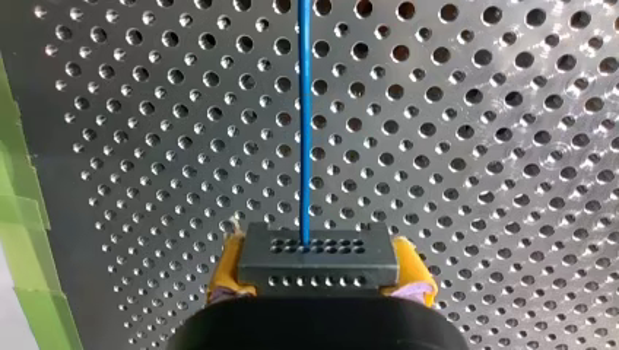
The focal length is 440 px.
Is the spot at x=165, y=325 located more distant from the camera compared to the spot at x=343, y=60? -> yes
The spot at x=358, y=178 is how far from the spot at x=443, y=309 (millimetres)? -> 121mm
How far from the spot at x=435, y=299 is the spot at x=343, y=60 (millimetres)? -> 178mm
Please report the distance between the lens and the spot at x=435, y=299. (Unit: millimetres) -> 306mm
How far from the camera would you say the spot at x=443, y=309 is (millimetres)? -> 311mm
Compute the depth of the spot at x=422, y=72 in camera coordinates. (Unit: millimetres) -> 228mm
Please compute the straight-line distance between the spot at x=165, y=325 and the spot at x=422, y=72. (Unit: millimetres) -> 278mm
